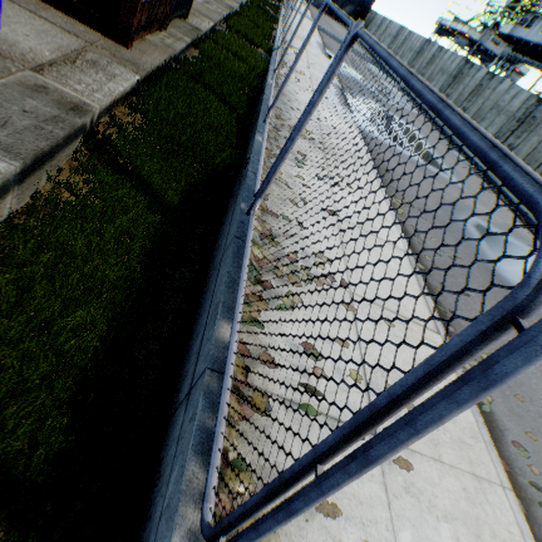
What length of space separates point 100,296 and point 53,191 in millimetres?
1311

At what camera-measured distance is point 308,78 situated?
46.0ft

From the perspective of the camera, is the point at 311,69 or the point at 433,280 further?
the point at 311,69

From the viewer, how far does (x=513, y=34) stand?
3418cm

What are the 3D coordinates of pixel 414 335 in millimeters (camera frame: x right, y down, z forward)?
(1651, 765, 4835)

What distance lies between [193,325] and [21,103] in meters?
3.03

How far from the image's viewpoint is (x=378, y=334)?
445cm

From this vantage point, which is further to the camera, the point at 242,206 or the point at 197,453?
the point at 242,206

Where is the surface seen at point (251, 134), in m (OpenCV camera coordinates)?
(-0.43, -2.67, 8.01)

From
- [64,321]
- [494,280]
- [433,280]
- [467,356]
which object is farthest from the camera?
[494,280]

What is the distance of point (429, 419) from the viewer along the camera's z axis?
0.99 m

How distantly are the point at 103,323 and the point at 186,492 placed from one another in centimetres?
194

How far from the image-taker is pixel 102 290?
12.7 feet

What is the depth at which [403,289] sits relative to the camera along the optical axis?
18.4 feet

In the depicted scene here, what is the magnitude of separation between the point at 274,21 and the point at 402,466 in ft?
81.1

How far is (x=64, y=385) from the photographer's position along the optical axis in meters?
2.93

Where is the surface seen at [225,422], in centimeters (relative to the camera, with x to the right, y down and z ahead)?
(-29, 94, 244)

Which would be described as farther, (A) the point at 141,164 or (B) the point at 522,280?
(A) the point at 141,164

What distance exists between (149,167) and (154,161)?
306mm

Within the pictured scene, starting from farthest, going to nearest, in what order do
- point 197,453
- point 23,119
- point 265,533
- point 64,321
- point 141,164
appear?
point 141,164
point 23,119
point 64,321
point 197,453
point 265,533

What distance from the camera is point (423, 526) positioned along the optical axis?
289 cm

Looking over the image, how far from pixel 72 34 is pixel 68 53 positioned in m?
0.90

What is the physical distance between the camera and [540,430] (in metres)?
5.12
